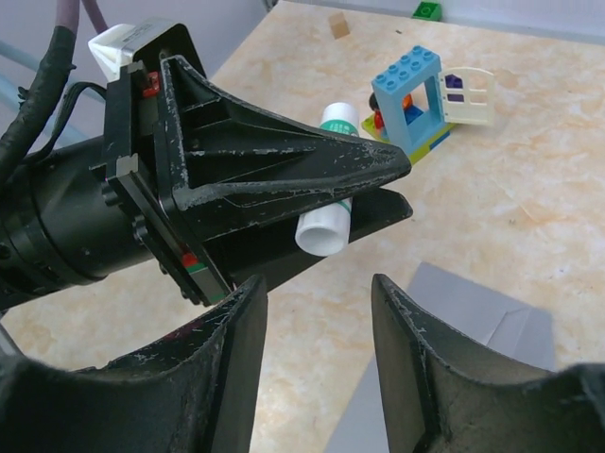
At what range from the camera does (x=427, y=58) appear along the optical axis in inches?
15.44

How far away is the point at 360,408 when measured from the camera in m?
0.373

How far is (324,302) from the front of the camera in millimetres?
438

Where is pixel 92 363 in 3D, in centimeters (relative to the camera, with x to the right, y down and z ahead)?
(-25.7, 16.9, 51.5)

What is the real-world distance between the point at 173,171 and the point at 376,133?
0.399 metres

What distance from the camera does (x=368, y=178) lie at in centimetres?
14.7

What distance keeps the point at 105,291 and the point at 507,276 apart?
49.9 centimetres

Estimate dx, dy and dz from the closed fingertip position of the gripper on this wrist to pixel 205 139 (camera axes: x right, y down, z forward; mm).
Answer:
(-46, -57, 22)

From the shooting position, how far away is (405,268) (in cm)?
42.2

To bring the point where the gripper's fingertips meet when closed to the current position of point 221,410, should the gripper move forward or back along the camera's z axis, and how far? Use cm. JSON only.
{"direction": "back", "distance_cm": 6.7}

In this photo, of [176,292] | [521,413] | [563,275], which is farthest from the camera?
[176,292]

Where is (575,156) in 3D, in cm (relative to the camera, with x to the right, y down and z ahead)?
(28.9, -7.5, 41.1)

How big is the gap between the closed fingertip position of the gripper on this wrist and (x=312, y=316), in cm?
29.6

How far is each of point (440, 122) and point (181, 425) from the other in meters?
0.457

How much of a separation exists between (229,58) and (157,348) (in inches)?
28.63

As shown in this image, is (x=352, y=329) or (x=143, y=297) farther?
(x=143, y=297)

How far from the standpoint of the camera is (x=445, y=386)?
58 mm

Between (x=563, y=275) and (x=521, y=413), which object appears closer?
(x=521, y=413)

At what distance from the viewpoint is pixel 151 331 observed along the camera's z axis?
504 mm

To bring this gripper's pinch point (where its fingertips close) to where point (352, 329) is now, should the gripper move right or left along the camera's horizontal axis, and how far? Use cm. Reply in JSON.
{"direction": "right", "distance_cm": 4.5}

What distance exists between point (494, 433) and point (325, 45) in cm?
68.1

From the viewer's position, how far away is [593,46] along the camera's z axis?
0.468 m

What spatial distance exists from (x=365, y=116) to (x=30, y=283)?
0.453 metres

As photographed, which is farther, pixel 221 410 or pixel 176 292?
pixel 176 292

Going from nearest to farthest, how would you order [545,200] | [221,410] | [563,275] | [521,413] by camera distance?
[521,413] < [221,410] < [563,275] < [545,200]

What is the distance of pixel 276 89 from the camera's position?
2.106 feet

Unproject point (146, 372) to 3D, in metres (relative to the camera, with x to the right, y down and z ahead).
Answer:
(-0.025, 0.024, 0.068)
